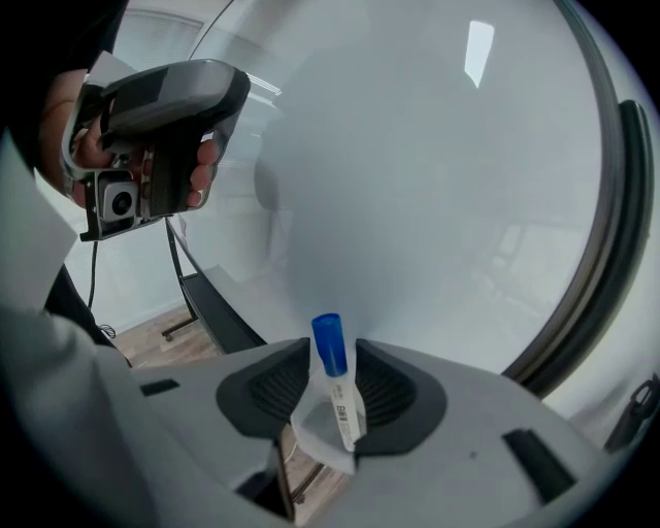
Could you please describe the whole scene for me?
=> A marker with a blue cap is held between the dark, ridged jaws of a gripper, in front of a large glossy white board. On the left, a person's hand holds a grey and black device with a small camera attached. Part of a wood-look floor and the legs of a stand can be seen below the board.
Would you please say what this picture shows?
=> It shows a wide-angle view of a gripper holding a blue-capped marker in front of a whiteboard, with a person's hand holding a device on the left.
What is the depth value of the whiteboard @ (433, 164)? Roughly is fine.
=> 7 centimeters
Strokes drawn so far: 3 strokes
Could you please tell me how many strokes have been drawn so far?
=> 3 strokes
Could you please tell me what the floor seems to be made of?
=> The floor looks like wood or a wood-effect material.
